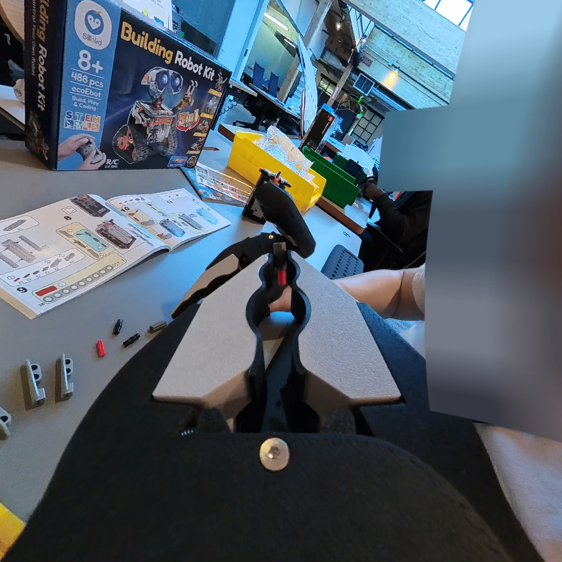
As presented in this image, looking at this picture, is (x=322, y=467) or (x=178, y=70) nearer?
(x=322, y=467)

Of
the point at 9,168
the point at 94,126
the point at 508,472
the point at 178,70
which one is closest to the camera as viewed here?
the point at 508,472

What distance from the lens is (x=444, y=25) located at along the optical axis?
456.9 cm

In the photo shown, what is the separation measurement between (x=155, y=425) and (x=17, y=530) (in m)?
0.109

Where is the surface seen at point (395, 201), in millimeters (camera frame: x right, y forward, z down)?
(615, 1354, -426)

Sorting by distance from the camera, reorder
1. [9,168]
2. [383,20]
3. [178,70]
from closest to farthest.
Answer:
[9,168] → [178,70] → [383,20]

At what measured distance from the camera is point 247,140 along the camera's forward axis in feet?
2.351

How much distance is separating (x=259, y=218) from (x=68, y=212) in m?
0.359

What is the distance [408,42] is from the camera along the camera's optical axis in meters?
4.821

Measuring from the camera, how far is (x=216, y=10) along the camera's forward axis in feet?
15.540

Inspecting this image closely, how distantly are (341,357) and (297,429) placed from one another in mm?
224

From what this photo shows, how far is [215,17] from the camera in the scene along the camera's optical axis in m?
4.797

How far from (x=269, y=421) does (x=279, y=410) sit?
16 mm

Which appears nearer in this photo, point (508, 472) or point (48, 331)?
point (508, 472)

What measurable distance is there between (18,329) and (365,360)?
0.934 feet

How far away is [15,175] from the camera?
0.329 meters

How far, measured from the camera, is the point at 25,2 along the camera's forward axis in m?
0.279

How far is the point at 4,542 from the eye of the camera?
0.097 m

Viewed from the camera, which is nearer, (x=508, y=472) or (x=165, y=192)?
(x=508, y=472)

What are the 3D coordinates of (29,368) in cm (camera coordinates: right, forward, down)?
(-18.9, 19.2, 6.6)

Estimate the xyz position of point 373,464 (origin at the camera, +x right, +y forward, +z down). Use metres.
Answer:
(0.018, 0.049, 0.035)

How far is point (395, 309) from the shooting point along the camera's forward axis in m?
0.481

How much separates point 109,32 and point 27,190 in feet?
0.731
